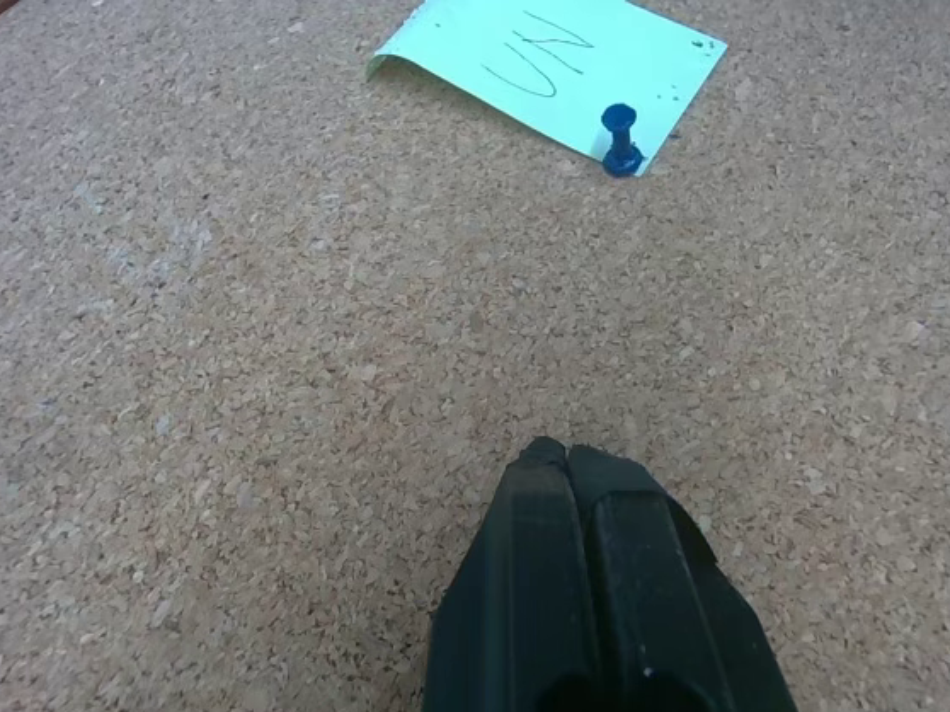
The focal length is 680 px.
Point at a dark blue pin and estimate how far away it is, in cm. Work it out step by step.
Position in the image: (620, 140)
Endpoints: (620, 104), (623, 175)
Span in the image = sqrt((623 - 620)**2 + (175 - 104)**2) = 71 px
Physical span ~ 1.4 cm
Depth = focal length * physical span / span in the image = 680 * 1.4 / 71 = 13.4 cm
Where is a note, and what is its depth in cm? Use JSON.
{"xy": [547, 58], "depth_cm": 16.1}
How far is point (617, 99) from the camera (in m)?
0.153
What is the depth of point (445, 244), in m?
0.134
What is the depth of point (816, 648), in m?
0.095
